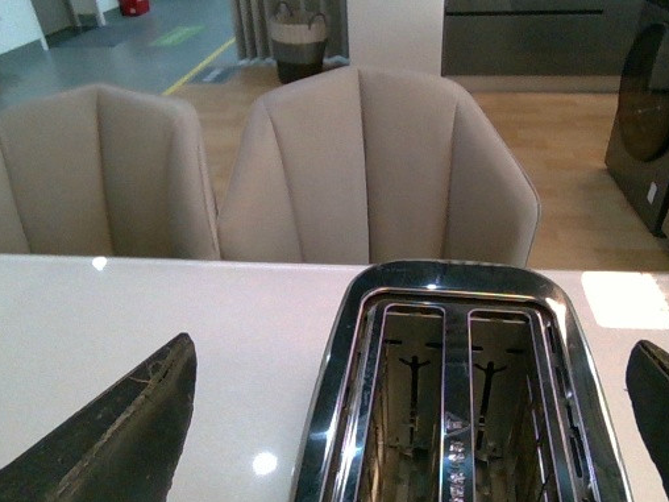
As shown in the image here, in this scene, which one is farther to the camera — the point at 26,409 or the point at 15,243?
the point at 15,243

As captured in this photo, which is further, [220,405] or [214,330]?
[214,330]

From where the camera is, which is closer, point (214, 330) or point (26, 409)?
point (26, 409)

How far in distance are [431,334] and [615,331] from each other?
0.345m

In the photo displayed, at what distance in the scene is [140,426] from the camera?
0.265 ft

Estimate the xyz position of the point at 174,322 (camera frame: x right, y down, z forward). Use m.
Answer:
(-0.191, 0.085, 0.644)

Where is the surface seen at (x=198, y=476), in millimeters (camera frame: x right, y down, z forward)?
(-118, 196, 467)

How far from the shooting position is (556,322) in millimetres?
320

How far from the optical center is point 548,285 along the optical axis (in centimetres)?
34.3

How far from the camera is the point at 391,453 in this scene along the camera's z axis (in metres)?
0.421

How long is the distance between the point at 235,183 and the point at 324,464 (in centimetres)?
60.8

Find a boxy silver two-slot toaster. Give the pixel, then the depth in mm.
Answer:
(453,423), 266 mm

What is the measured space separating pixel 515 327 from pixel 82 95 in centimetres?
79.9

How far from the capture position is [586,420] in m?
0.258

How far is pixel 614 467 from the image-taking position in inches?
9.28

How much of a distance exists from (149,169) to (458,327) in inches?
25.60

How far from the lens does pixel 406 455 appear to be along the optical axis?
0.425 m

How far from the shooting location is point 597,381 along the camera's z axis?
0.279 m
